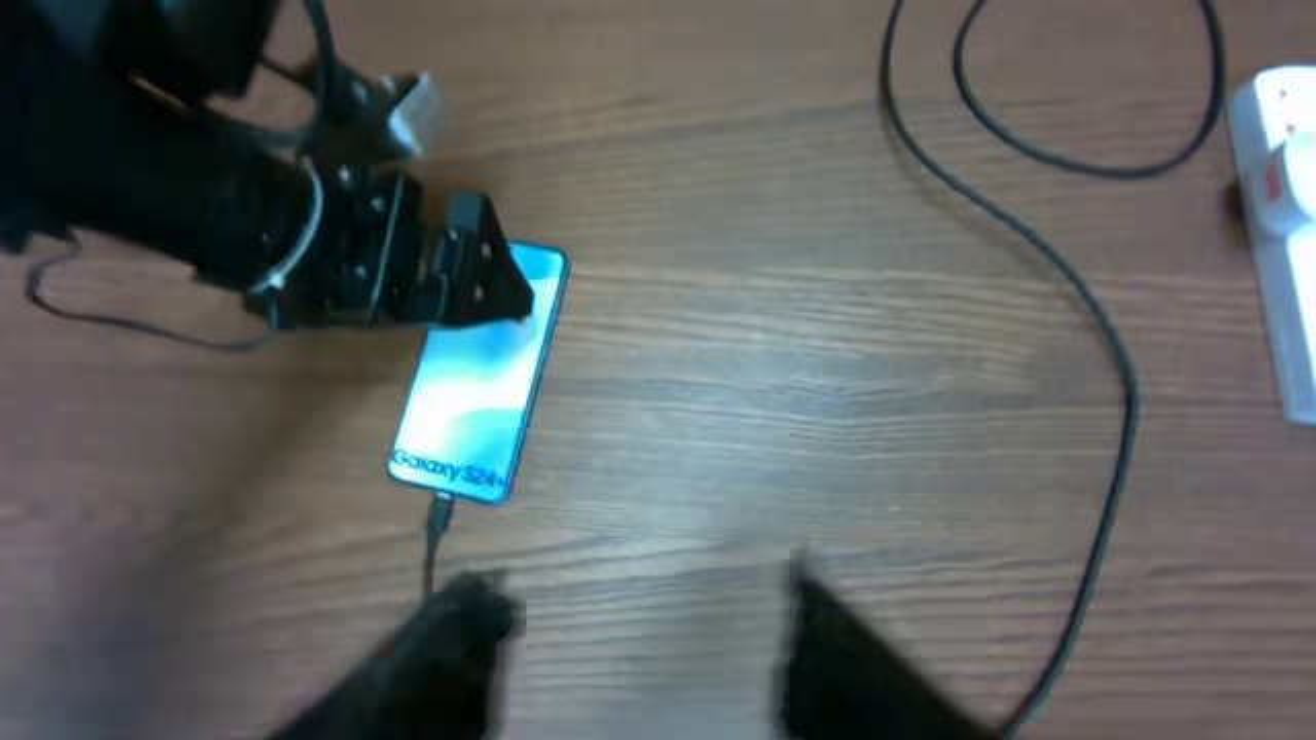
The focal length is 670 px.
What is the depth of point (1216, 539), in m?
0.358
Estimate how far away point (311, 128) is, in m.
0.316
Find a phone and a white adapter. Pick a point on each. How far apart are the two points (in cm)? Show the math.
Phone: pixel (455, 459), depth ≈ 39.1 cm
White adapter: pixel (1271, 105), depth ≈ 38.0 cm
Gap in the image plane ≈ 51.3 cm
Depth gap = 39.1 − 38.0 = 1.1 cm
Total distance = √(gap in the image plane² + depth gap²) = √(51.3² + 1.1²) = 51.3 cm
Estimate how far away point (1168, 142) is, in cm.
40.7
